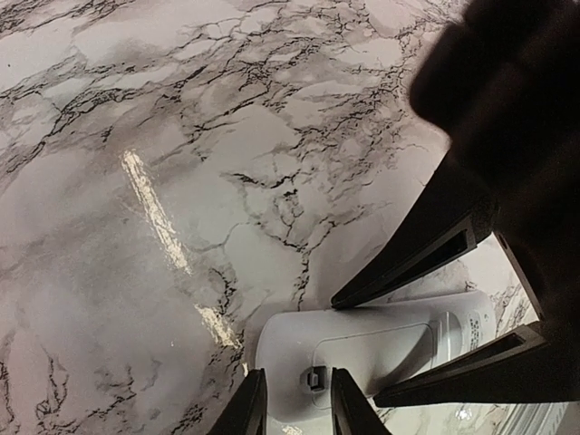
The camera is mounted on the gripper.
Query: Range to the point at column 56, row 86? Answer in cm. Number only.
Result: 10.1
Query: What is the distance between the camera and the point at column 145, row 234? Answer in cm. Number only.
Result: 10.7
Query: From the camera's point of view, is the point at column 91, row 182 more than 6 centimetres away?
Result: Yes
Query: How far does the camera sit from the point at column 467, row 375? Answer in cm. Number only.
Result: 7.6
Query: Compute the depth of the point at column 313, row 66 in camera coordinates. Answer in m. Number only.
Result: 0.159
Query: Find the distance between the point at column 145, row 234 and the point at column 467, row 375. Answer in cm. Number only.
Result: 12.2
